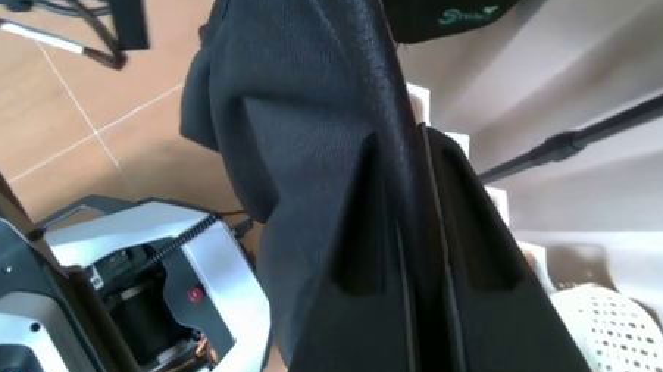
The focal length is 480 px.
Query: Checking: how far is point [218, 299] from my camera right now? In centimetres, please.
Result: about 102.2 centimetres
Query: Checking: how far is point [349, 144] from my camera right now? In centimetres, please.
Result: about 13.5 centimetres
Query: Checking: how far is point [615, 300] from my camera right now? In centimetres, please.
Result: about 102.0 centimetres
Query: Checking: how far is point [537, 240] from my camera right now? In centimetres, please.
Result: about 120.6 centimetres
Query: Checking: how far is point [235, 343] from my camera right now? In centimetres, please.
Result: about 101.6 centimetres
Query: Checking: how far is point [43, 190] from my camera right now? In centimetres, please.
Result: about 122.1 centimetres
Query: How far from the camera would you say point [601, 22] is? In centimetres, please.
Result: about 64.6 centimetres
